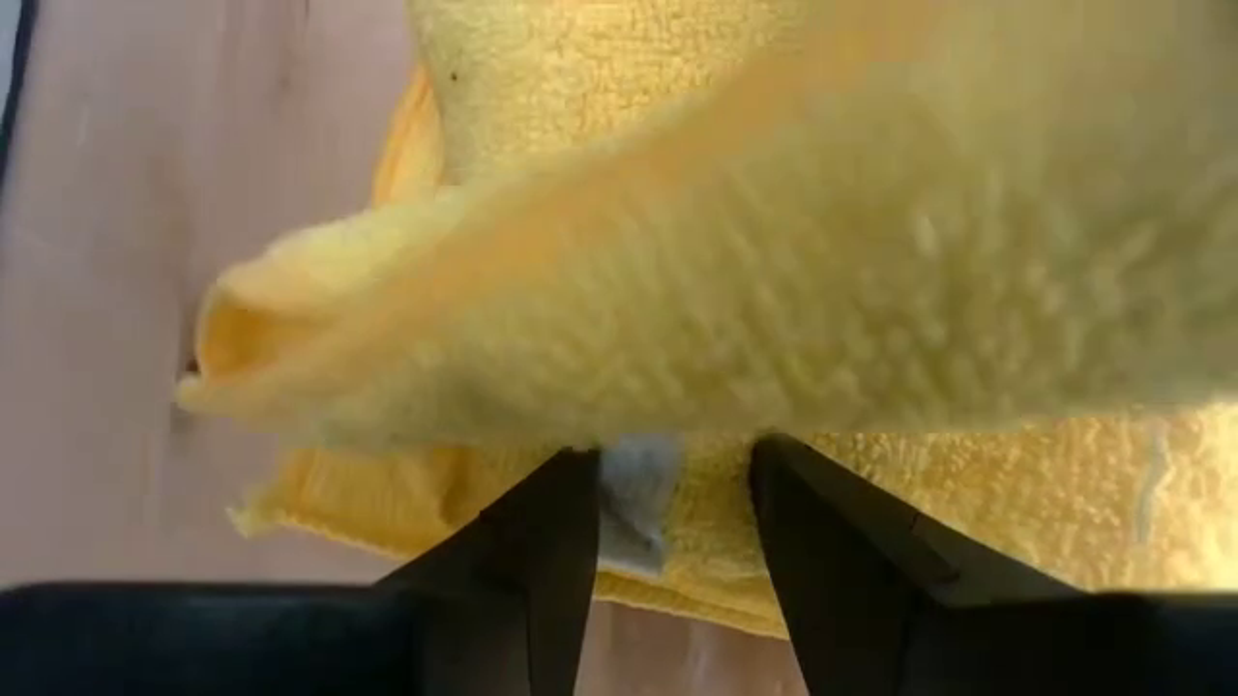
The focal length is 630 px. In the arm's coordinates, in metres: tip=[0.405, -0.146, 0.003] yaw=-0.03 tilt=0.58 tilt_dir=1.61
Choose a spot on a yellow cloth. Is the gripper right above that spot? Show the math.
Yellow cloth: at (883, 244)
Going straight down, the gripper lands at: (681, 464)
Gap right in the image ≈ 0.027 m
Gap up in the image ≈ 0.027 m
Image right, in the arm's axes = (cos(yaw), sin(yaw)) = (cos(-0.03), sin(-0.03)) = (1.000, -0.030)
Image up, in the arm's axes = (-sin(yaw), cos(yaw)) = (0.030, 1.000)
Move = gap right * image right + gap up * image up = 0.027 * (1.000, -0.030) + 0.027 * (0.030, 1.000) = (0.028, 0.026) m
Goal = tip + move = (0.405, -0.146) + (0.028, 0.026) = (0.433, -0.120) m
Length of the move = sqrt(0.028^2 + 0.026^2) = 0.038 m
Lined up (within 0.02 m)? 0.038 >= 0.02, so no
